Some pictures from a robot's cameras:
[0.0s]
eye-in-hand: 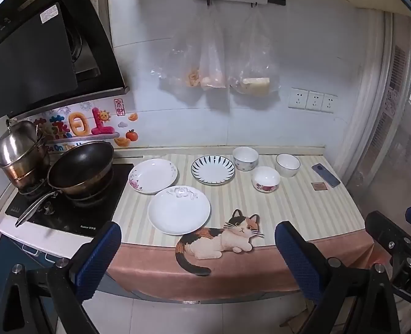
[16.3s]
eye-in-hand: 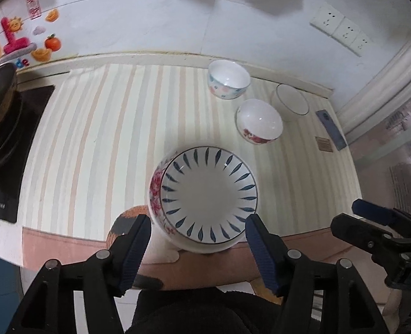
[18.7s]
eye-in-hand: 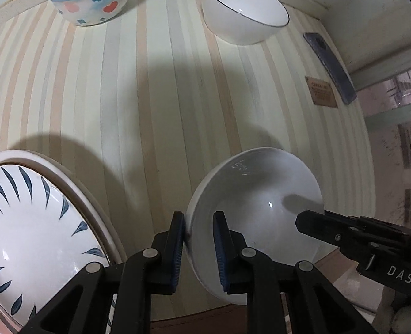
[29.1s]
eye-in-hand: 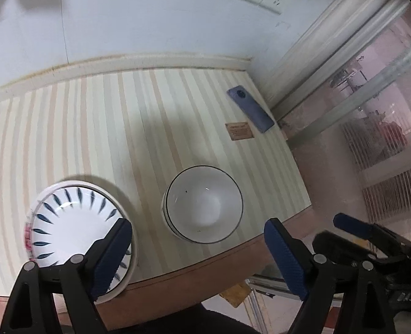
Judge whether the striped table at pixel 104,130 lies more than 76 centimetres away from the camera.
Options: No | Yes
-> No
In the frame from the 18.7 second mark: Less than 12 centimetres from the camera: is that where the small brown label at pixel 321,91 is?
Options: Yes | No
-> No
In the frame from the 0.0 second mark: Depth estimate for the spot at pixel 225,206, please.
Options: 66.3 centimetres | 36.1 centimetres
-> 66.3 centimetres
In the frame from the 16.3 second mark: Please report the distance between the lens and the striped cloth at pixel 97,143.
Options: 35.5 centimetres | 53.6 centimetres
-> 35.5 centimetres
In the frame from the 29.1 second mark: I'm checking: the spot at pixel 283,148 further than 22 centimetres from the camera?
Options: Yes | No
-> Yes
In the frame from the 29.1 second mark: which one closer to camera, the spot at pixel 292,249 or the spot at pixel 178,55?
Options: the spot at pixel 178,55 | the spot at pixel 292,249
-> the spot at pixel 292,249
